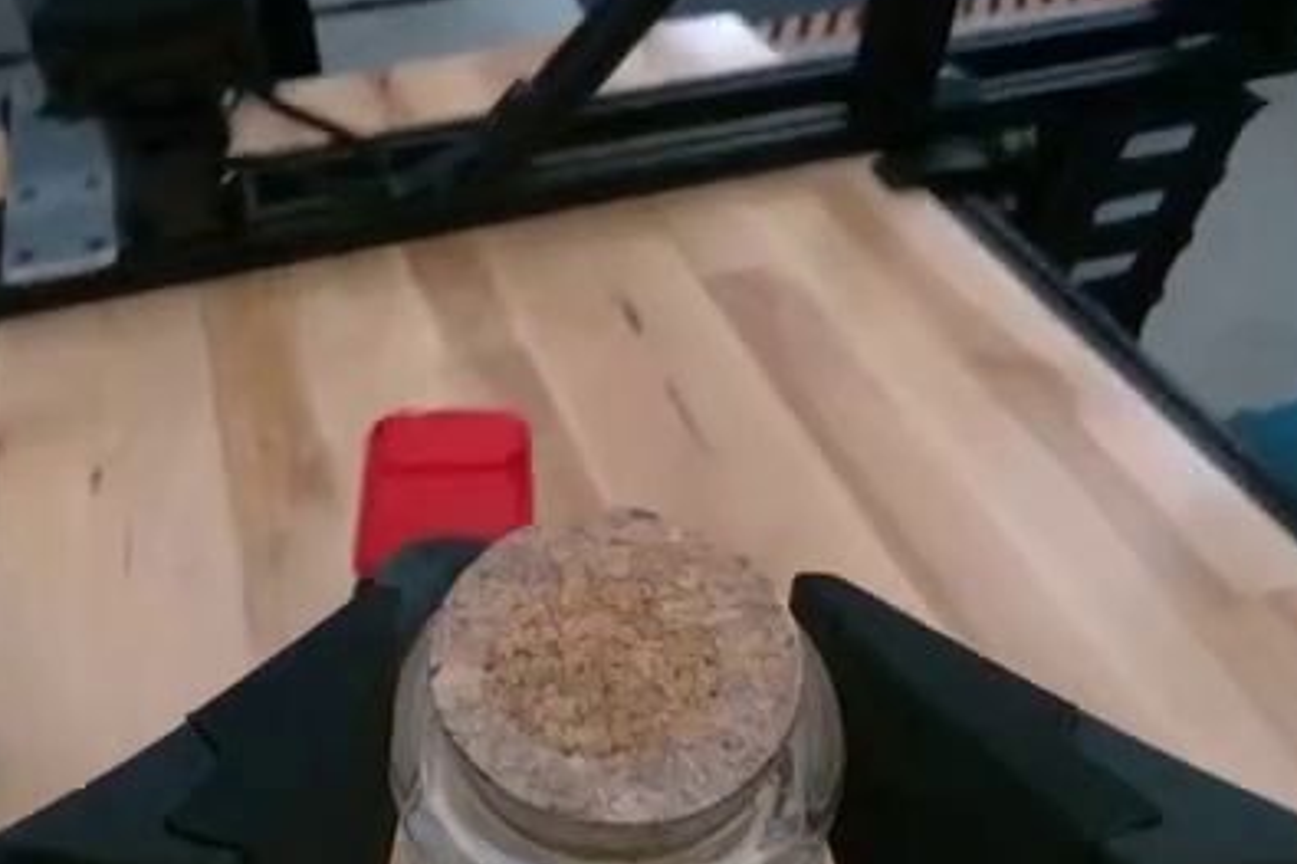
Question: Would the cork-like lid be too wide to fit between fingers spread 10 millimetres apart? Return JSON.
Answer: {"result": true}

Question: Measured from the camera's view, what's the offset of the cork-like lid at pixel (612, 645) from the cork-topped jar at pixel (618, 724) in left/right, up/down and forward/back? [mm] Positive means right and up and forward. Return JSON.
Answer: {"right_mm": 0, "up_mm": 5, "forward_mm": 5}

